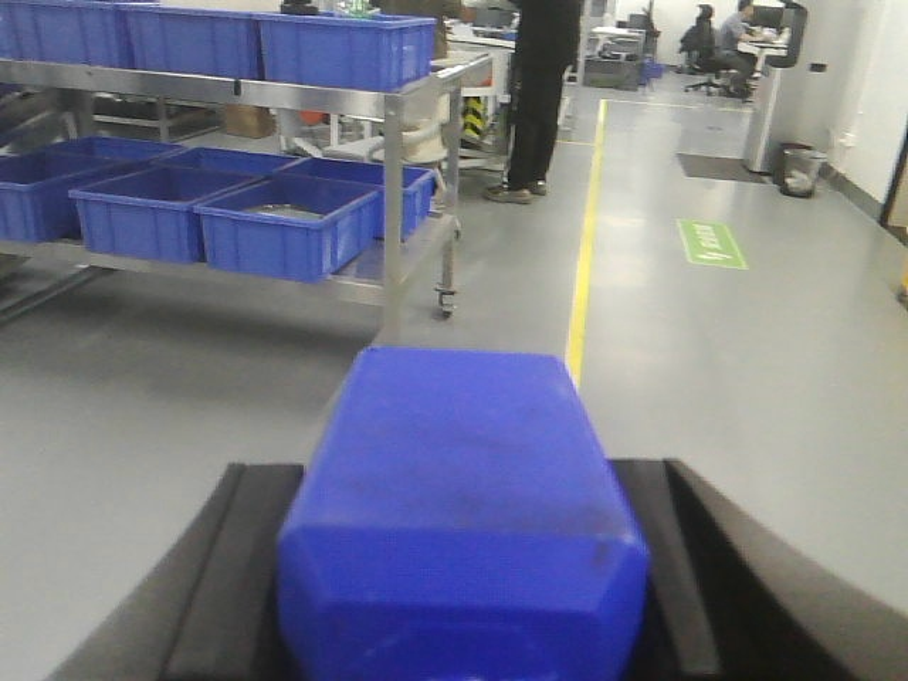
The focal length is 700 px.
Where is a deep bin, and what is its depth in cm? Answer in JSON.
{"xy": [136, 216], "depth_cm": 178.9}
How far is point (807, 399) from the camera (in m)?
2.02
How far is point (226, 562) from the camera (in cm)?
8.4
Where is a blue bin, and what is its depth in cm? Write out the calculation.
Position in the image: (461, 539)
Edges: (288, 514), (630, 514)
Size in pixels = 630 - 288 = 342 px
Physical size: about 3.9 cm
Distance = focal length * physical size / size in pixels = 700 * 3.9 / 342 = 8.0 cm
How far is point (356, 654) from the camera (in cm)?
7.4
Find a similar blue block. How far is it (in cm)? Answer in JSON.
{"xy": [379, 53], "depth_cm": 163.2}
